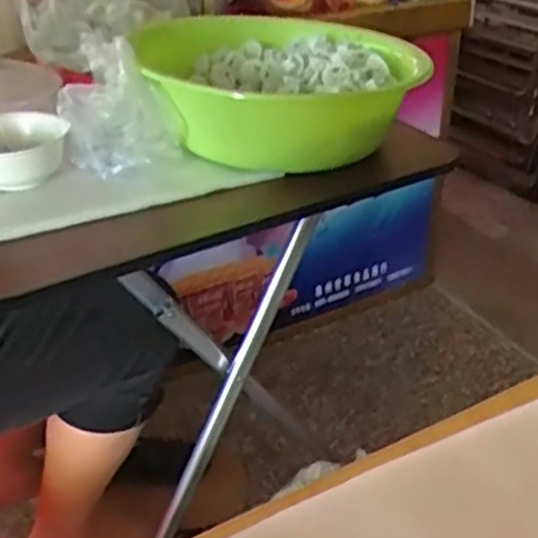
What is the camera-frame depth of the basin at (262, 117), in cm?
83.6
